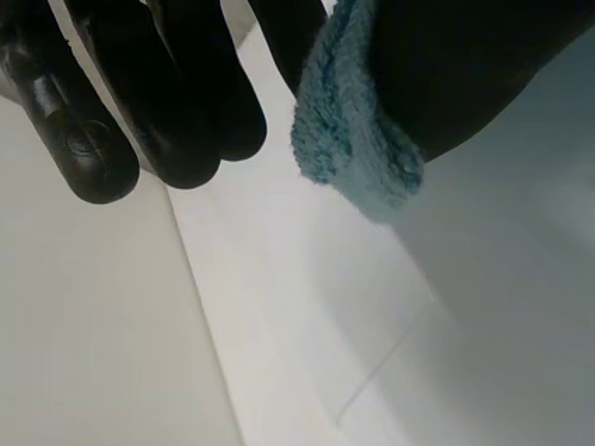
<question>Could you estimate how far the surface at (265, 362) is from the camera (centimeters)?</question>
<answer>That's 39.2 centimeters.</answer>
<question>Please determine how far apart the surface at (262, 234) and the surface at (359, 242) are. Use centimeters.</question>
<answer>My estimate is 12.6 centimeters.</answer>
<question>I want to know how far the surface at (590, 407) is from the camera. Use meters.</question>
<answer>Looks like 0.217 meters.</answer>
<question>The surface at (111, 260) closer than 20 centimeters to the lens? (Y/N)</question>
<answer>N.</answer>
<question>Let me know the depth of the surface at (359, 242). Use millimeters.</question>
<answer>361 millimeters from the camera.</answer>
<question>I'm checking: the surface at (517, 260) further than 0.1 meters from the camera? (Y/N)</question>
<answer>Y.</answer>
